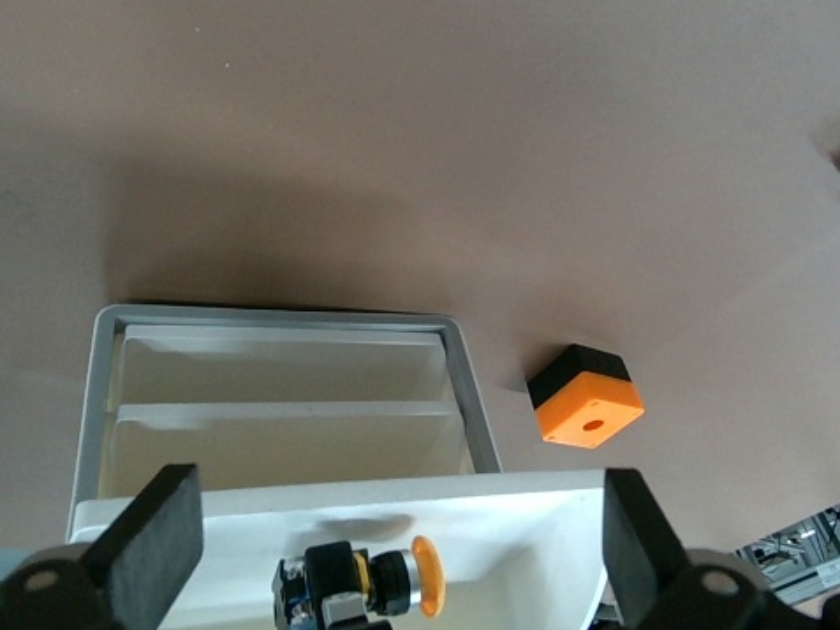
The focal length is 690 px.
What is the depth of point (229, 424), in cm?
48.2
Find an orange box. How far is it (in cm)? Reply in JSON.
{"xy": [585, 396], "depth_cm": 63.1}
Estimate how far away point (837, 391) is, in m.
0.858
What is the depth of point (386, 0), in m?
0.375
